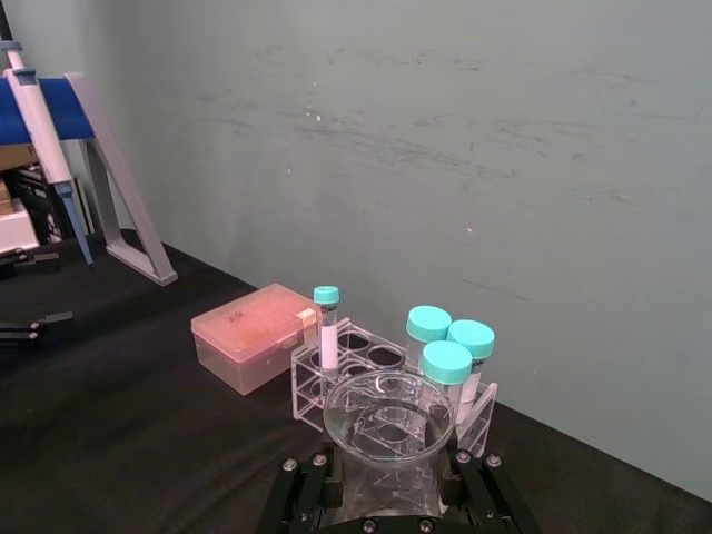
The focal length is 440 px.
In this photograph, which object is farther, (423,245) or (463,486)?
(423,245)

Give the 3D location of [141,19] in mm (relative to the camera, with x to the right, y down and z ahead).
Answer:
(-511, -595, 1039)

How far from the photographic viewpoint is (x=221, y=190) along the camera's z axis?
1072 millimetres

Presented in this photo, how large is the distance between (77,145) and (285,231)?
1003mm

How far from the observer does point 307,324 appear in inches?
18.22

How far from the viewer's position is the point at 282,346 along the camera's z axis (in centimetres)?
44.0

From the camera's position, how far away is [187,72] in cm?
100.1

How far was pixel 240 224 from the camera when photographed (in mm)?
1071

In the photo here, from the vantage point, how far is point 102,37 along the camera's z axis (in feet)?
3.839

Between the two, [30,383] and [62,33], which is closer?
[30,383]

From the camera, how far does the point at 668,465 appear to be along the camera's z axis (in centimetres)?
63.2

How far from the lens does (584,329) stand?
2.099ft

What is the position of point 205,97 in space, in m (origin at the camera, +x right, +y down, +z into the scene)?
(-0.340, -0.387, 0.988)

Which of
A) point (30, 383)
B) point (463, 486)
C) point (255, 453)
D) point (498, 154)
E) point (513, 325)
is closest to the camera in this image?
point (463, 486)

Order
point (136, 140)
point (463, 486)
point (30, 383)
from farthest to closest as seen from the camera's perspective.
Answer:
point (136, 140) > point (30, 383) > point (463, 486)

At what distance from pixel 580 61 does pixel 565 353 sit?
411 millimetres

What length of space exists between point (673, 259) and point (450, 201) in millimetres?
309

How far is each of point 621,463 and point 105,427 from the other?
0.449 m

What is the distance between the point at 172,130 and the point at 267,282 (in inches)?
18.14

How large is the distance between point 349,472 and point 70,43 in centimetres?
160.8

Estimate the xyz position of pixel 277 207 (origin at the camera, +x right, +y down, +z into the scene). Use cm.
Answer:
(-17.1, -13.3, 96.7)

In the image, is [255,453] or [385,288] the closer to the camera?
[255,453]

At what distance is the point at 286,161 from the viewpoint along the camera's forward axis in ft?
2.954
